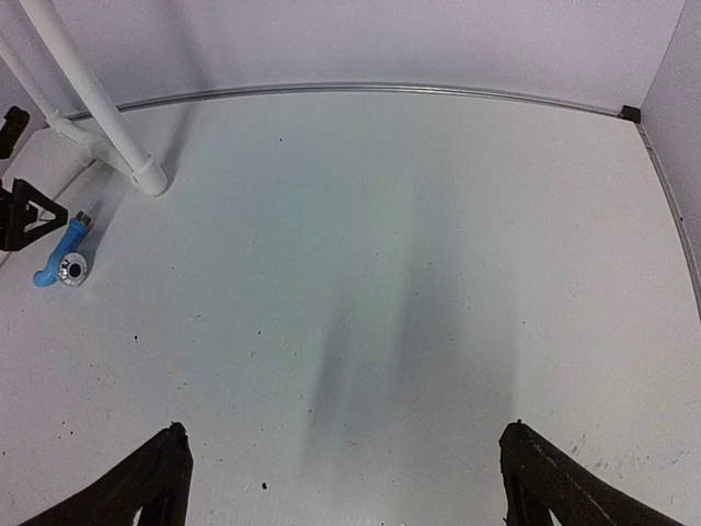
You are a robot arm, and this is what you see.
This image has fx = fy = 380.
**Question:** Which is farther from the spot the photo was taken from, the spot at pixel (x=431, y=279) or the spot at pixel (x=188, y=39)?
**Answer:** Of the spot at pixel (x=431, y=279) and the spot at pixel (x=188, y=39), the one with the larger depth is the spot at pixel (x=188, y=39).

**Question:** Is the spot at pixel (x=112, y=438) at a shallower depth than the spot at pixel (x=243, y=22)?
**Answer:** Yes

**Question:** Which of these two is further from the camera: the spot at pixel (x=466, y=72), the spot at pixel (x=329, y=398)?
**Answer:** Between the spot at pixel (x=466, y=72) and the spot at pixel (x=329, y=398), the one lying at greater depth is the spot at pixel (x=466, y=72).

